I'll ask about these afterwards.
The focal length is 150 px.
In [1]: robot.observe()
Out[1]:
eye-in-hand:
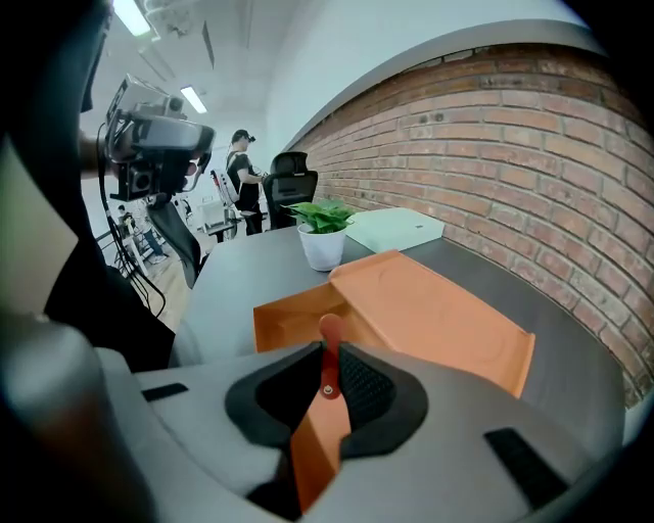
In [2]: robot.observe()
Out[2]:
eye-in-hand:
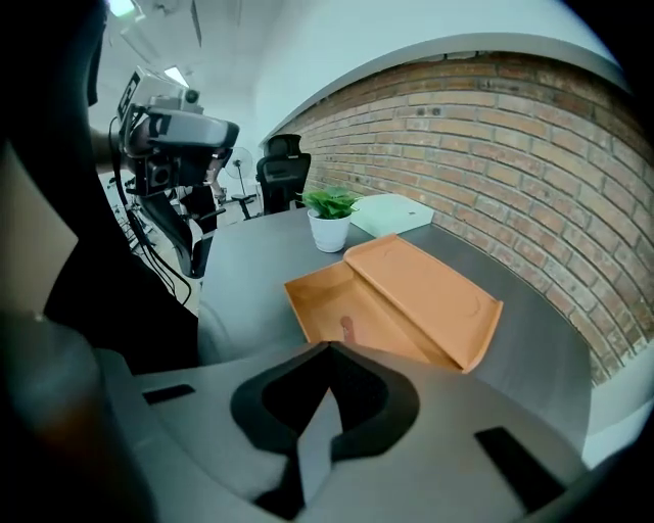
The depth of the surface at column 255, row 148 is 129.2 inches.
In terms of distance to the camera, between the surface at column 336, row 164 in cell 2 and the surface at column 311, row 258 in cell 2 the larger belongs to the surface at column 336, row 164 in cell 2.
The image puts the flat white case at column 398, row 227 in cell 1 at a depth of 18.2 inches.
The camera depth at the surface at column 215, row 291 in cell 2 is 12.1 inches.
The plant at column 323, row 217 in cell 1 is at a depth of 12.3 inches.
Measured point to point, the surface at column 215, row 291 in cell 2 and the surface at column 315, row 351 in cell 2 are 13.0 inches apart.
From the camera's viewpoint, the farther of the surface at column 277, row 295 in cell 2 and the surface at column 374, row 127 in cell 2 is the surface at column 374, row 127 in cell 2.
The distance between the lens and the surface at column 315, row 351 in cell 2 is 3.8 inches.
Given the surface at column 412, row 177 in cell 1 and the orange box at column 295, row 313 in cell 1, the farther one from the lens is the surface at column 412, row 177 in cell 1.
